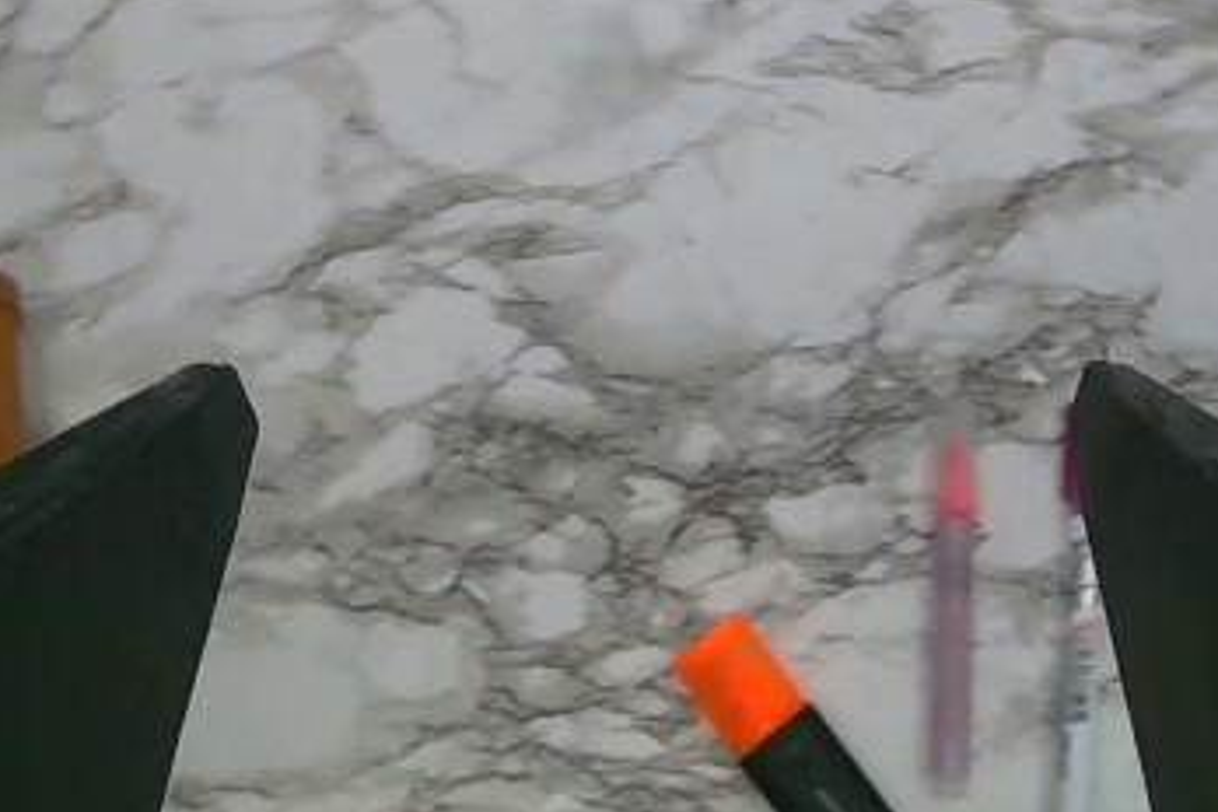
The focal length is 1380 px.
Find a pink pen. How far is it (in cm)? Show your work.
Position in the image: (950, 442)
Endpoints: (952, 400), (952, 789)
Size in the image = 789 - 400 = 389 px
Physical size ≈ 11.9 cm
Depth = focal length * physical size / size in the image = 1380 * 11.9 / 389 = 42.2 cm
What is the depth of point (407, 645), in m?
0.42
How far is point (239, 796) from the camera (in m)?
0.40
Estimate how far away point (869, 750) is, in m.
0.40
